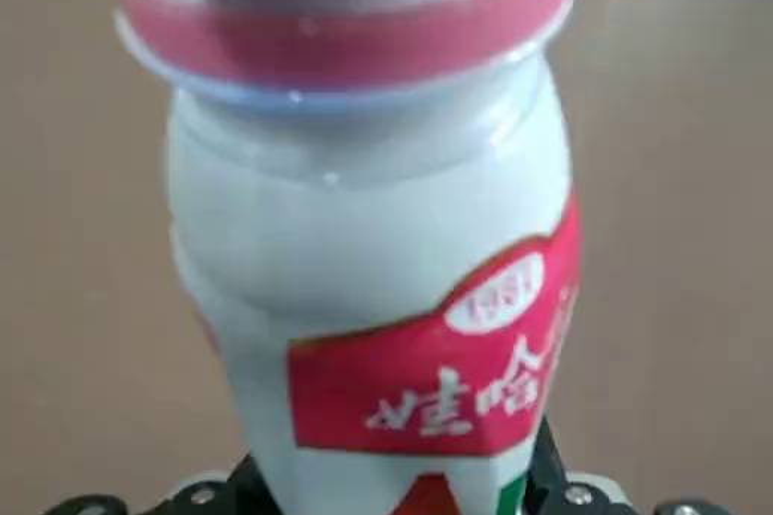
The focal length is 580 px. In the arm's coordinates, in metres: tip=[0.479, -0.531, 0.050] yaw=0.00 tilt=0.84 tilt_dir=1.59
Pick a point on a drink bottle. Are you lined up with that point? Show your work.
Drink bottle: pixel (367, 227)
Spot straight below the gripper: (425, 499)
Gap right in the image: about 0.005 m, after correcting for the viewing angle (in raw pixels, the point is left of the landing spot)
Gap up in the image: about -0.027 m, after correcting for the viewing angle (in raw pixels, the point is above the landing spot)
Image right, in the arm's axes = (cos(yaw), sin(yaw)) = (cos(0.00), sin(0.00)) = (1.000, 0.000)
Image up, in the arm's axes = (-sin(yaw), cos(yaw)) = (0.000, 1.000)
Move = gap right * image right + gap up * image up = 0.005 * (1.000, 0.000) + (-0.027) * (0.000, 1.000) = (0.005, -0.027) m
Target = tip + move = (0.479, -0.531) + (0.005, -0.027) = (0.484, -0.558) m
Length of the move = sqrt(0.005^2 + (-0.027)^2) = 0.027 m
Lined up (within 0.02 m)? 0.027 >= 0.02, so no
